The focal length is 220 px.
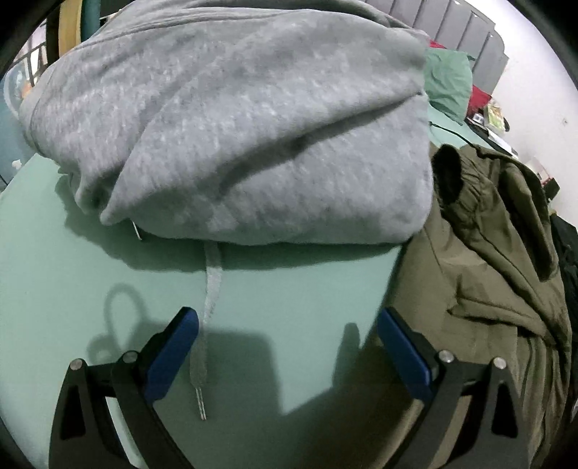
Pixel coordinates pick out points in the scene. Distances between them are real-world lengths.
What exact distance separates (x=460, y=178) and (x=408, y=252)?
13.1 centimetres

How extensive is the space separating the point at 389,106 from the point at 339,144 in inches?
1.55

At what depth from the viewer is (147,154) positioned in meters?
0.066

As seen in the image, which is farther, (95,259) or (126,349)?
(95,259)

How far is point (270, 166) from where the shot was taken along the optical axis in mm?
82

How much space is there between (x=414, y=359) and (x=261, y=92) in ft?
0.380

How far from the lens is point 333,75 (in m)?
0.071

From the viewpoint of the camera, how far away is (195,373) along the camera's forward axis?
0.100 metres

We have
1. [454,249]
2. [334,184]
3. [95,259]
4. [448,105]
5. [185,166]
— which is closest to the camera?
[185,166]

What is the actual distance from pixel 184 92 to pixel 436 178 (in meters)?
0.260

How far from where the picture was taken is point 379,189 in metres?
0.099

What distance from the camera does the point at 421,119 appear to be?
0.318ft

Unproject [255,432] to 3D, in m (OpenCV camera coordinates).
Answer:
(-0.017, 0.101, 0.088)

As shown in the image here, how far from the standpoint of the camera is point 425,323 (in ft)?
0.361

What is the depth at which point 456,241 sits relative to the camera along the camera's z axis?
165 millimetres

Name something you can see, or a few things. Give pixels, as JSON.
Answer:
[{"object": "green sheet", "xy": [90, 274]}]

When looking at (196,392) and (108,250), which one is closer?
(196,392)

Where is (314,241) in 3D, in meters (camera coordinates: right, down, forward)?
(0.015, -0.002, 0.124)
